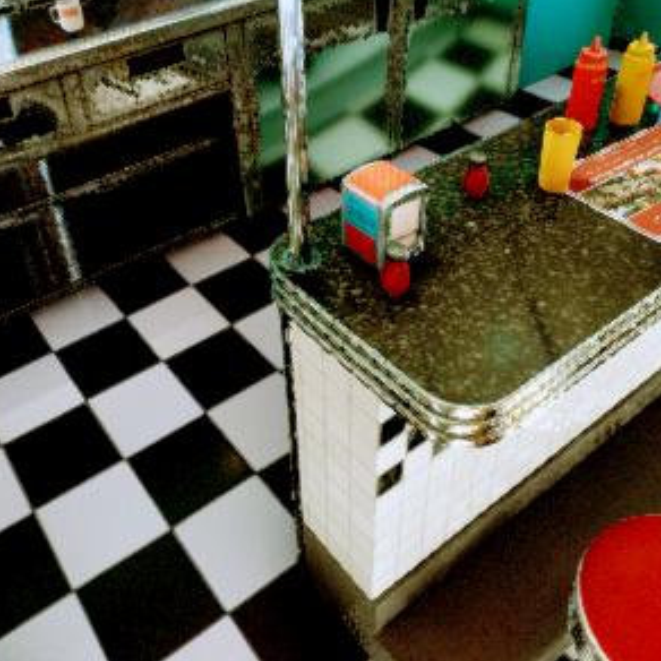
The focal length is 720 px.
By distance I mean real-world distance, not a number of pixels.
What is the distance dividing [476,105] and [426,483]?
3.03 meters

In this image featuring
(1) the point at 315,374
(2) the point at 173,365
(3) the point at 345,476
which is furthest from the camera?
(2) the point at 173,365

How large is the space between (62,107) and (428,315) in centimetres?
185

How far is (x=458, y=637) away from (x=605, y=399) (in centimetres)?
80

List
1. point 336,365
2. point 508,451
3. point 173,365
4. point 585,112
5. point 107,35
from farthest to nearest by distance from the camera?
point 173,365 > point 107,35 > point 508,451 > point 585,112 > point 336,365

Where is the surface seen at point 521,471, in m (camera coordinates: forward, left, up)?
(2.14, -0.52, -0.37)

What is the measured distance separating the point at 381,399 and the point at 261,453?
4.24 feet

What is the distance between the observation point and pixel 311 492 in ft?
6.32

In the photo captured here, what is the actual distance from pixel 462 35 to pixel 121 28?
2.00m

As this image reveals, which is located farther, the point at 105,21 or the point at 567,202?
the point at 105,21

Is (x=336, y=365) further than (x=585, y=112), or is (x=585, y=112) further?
(x=585, y=112)

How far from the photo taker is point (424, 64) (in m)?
3.73

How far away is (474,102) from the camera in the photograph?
13.7ft

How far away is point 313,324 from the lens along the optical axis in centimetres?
147

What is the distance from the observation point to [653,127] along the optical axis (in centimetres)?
191

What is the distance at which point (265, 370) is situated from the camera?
113 inches

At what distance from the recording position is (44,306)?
315 centimetres

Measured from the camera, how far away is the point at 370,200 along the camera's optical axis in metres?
1.40

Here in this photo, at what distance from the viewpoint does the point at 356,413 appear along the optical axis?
1.51m

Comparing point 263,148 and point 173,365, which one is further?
point 263,148

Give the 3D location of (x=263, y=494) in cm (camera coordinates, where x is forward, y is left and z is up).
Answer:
(248, 23, -52)

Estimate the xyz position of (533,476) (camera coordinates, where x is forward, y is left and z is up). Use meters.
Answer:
(2.19, -0.56, -0.39)

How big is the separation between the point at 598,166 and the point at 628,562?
0.89 meters
